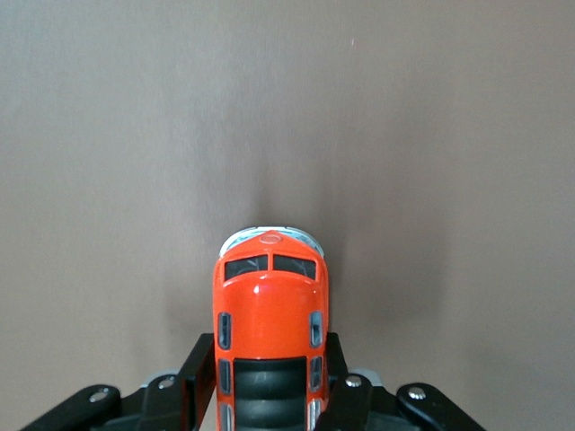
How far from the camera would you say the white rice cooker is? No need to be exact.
I can't find the white rice cooker in this picture.
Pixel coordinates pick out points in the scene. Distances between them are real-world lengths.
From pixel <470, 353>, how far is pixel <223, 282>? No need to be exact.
~14 cm.
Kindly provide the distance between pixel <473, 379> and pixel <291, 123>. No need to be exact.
~16 cm.
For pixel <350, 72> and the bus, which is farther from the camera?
Pixel <350, 72>.
